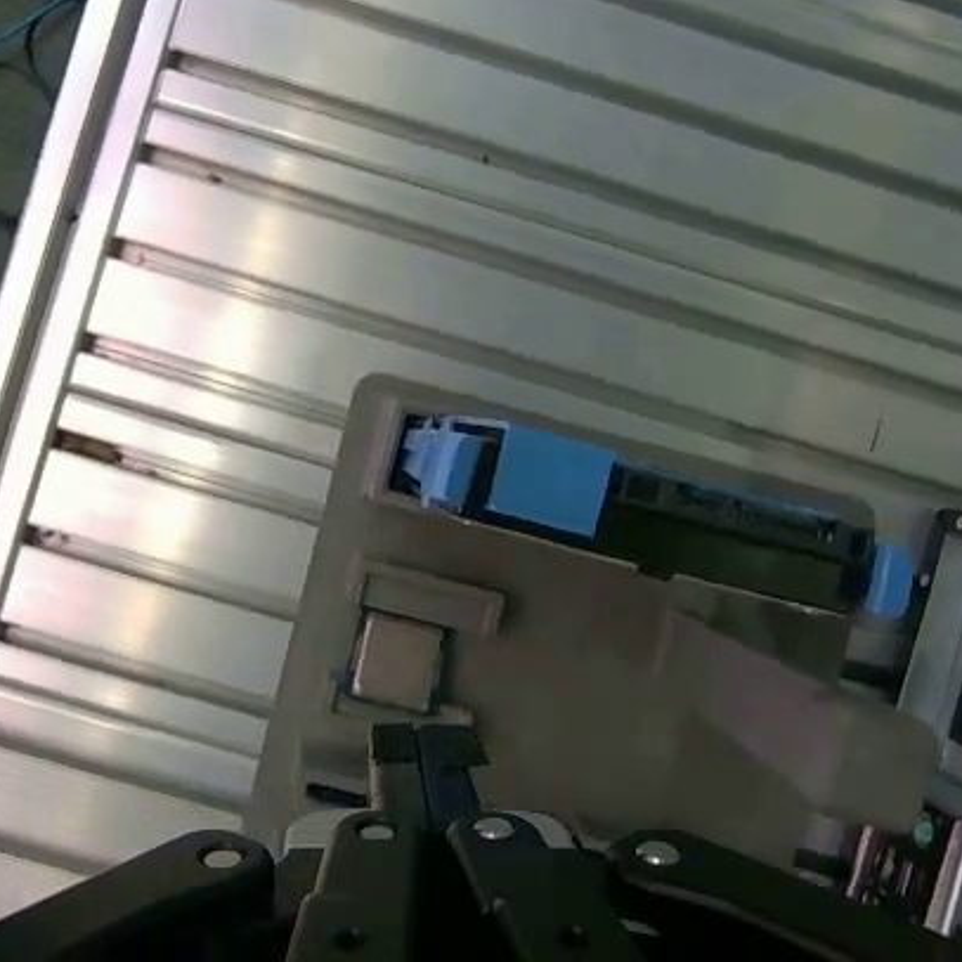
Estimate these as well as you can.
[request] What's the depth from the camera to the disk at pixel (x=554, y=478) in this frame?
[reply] 21.9 centimetres
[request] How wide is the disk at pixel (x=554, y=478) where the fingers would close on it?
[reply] 2.6 centimetres
